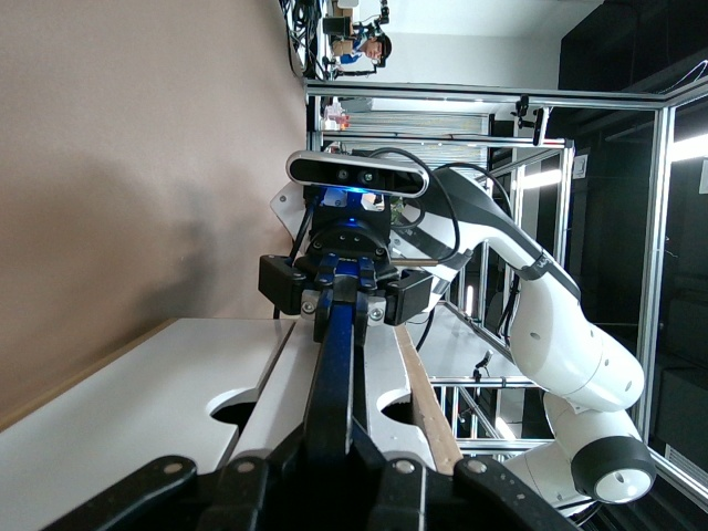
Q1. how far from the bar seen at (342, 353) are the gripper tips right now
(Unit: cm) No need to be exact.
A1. 3 centimeters

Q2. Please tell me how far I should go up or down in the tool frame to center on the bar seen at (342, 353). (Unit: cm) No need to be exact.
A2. 3 centimeters up

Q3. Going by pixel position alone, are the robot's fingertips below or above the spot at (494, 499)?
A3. above

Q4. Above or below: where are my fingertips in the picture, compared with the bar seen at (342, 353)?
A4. below

